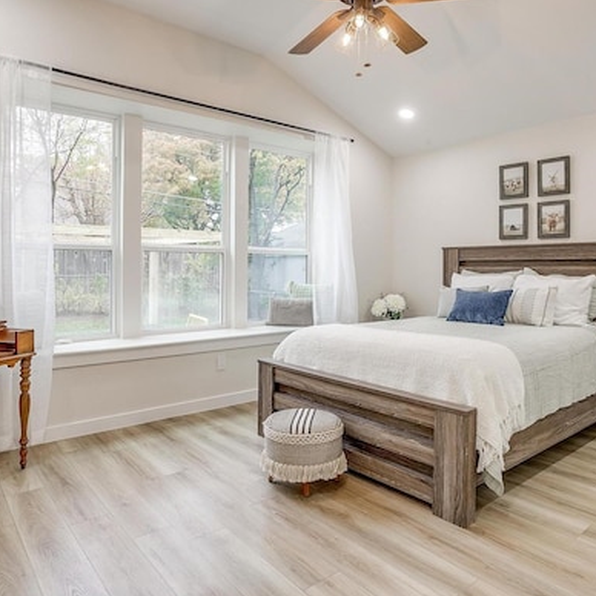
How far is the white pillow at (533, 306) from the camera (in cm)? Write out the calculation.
Opposite edges: (507, 306), (554, 306)
Actual size: about 33.4 cm
Size in pixels = 554 - 507 = 47 px
Focal length: about 490 px
Depth = focal length * actual size / size in pixels = 490 * 33.4 / 47 = 348.2 cm
